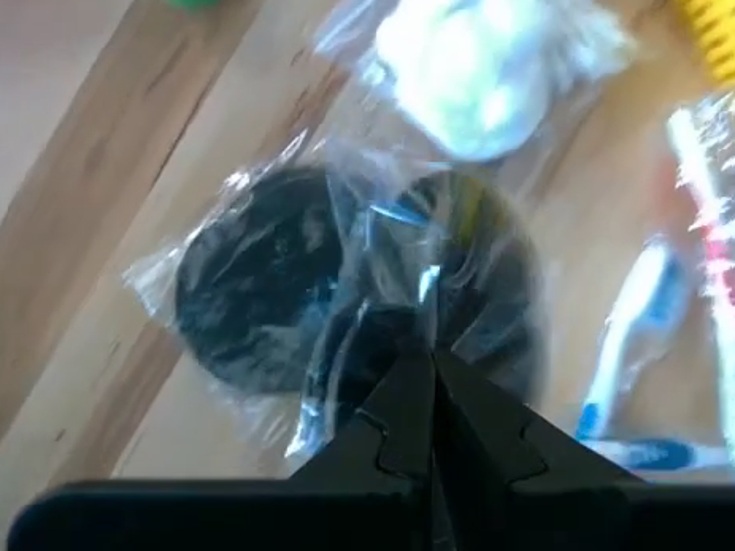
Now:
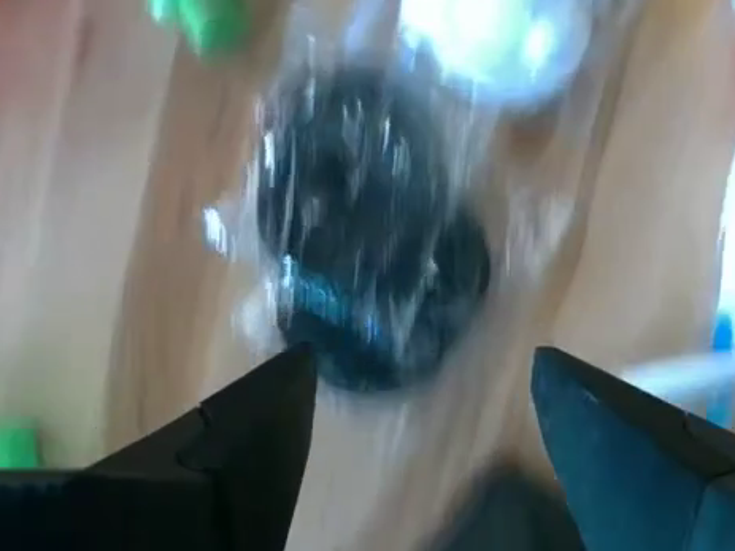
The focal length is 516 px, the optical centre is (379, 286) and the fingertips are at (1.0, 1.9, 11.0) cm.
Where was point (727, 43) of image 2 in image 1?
[653, 160]
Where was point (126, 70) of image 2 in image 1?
out of view
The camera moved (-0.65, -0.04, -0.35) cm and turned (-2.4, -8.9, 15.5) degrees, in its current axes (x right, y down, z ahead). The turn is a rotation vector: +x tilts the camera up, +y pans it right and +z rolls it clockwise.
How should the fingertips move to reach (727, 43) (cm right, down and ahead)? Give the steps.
Match in image 1: (653, 160)
Lens distortion: small
Corrected for the turn = (653, 160) rotated by (2.4, 8.9, -15.5) degrees = (716, 35)
Disparity in x = 716 - 727 = -11 px
Pixels from centre = 716 - 379 = 337 px
Depth = (focal length * move right - pixels from centre * move ahead) / disparity = (516 * (-0.65) - 337 * (-0.35)) / (-11) = (-335.4 - (-117.95)) / (-11) = -217.45 / (-11) = 19.8 cm
Right of the camera ~ 13.6 cm
Down from the camera ~ -9.4 cm
Offset = (right, down, depth) - fingertips = (13.6, -9.4, 19.8) - (1.0, 1.9, 11.0) = (12.6, -11.3, 8.8) cm
Between the fingers? no
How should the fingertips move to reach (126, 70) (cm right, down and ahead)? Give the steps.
Match in image 1: out of view, so can't triangulate
Depth ~ 21.8 cm
Right of the camera = (x - centre x) * depth / focal length = (126 - 379) * 21.8 / 516 = -10.7 cm
Down from the camera = (y - centre y) * depth / focal length = (70 - 286) * 21.8 / 516 = -9.1 cm
Offset = (right, down, depth) - fingertips = (-10.7, -9.1, 21.8) - (1.0, 1.9, 11.0) = (-11.7, -11.0, 10.8) cm
Between the fingers? no
